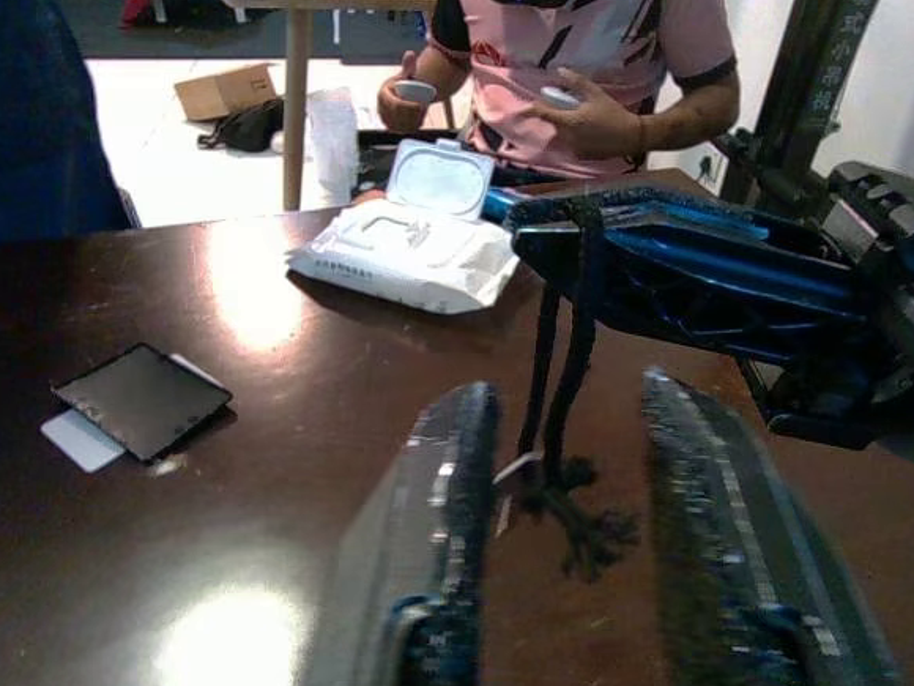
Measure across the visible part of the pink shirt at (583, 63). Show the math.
Physical span ~ 37.8 cm
Edges: (470, 63), (733, 63)
Span in the image = 733 - 470 = 263 px
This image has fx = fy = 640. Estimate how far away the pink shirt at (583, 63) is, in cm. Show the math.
Distance from the camera = focal length * physical span / span in the image = 640 * 37.8 / 263 = 92.0 cm
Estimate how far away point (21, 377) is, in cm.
35.5
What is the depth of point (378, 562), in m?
0.068
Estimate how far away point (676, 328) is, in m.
0.152
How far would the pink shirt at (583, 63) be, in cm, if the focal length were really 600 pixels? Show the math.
Distance from the camera = focal length * physical span / span in the image = 600 * 37.8 / 263 = 86.2 cm
